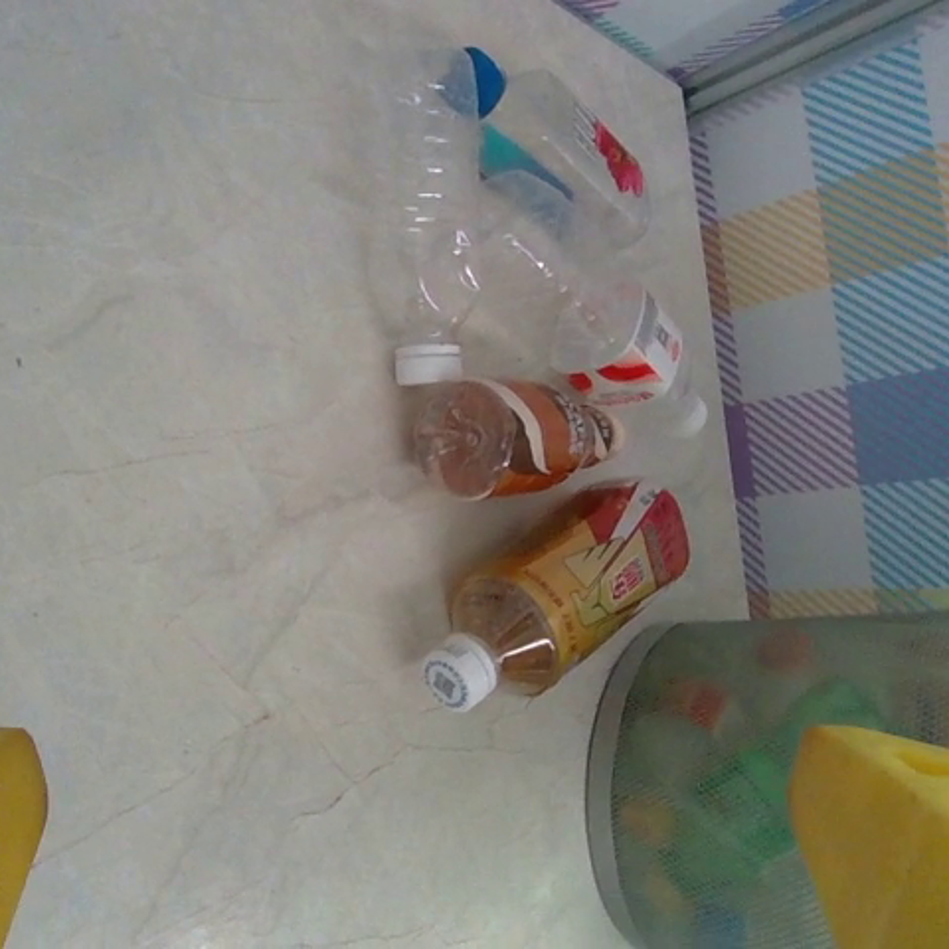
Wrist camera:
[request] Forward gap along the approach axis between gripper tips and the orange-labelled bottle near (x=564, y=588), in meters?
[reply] 0.24 m.
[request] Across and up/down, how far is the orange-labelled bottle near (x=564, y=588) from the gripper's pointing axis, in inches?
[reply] Right 3 in / down 5 in.
